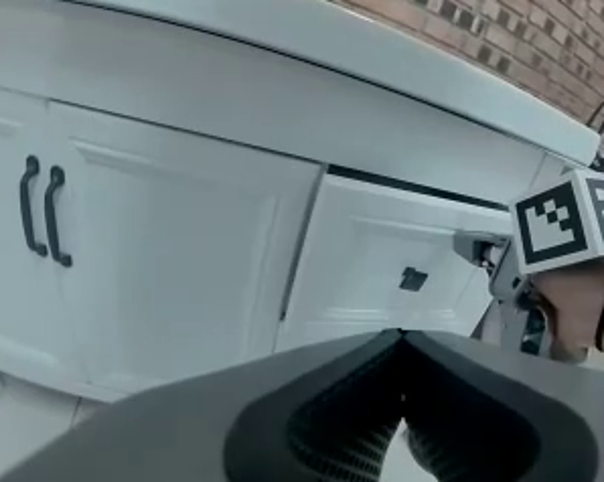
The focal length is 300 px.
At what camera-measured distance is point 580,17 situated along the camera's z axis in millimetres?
537

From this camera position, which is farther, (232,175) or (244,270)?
(244,270)

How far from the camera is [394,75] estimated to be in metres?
0.23

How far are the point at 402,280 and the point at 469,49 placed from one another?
0.68 metres

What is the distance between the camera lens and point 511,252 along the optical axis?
0.21m

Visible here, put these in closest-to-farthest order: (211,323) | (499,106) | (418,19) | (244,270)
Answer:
(499,106) → (244,270) → (211,323) → (418,19)

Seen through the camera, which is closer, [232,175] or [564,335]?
[564,335]

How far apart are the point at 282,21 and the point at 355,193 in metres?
0.19

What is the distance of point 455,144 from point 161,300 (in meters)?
0.40

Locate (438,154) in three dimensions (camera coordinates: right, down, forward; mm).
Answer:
(149, -95, 305)

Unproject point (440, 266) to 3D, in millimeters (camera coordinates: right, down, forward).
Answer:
(191, 41, 403)

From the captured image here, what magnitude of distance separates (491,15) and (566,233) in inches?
31.53

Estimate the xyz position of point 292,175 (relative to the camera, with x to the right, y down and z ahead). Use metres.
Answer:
(-0.011, -0.067, 0.317)

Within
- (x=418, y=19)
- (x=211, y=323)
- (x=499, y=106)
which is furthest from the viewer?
(x=418, y=19)

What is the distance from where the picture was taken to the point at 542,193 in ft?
0.57

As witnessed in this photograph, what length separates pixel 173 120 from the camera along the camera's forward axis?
283 mm

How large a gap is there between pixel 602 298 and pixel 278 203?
1.020 feet

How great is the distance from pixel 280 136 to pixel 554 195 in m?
0.25

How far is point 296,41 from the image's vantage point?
0.22 m

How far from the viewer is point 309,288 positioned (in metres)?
0.40

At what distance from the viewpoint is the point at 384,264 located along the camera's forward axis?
39.1 centimetres

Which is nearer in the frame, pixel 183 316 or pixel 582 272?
pixel 582 272

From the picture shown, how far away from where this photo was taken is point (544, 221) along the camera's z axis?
0.567ft
